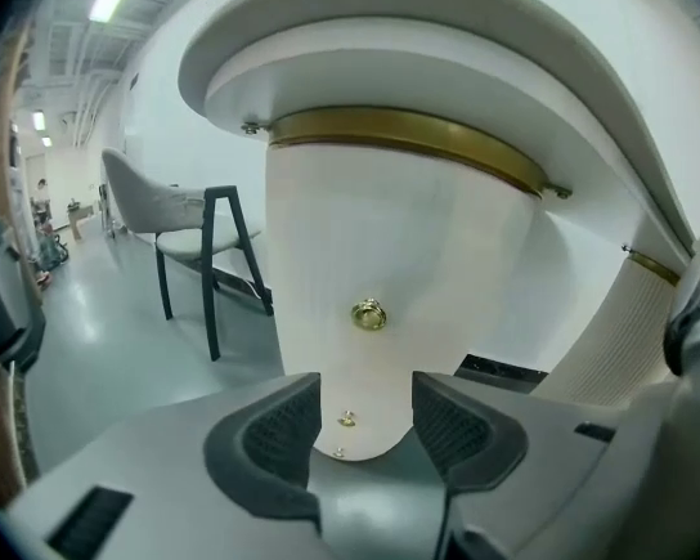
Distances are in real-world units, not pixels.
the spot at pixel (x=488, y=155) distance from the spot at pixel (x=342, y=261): 13.3cm
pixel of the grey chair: (x=193, y=242)
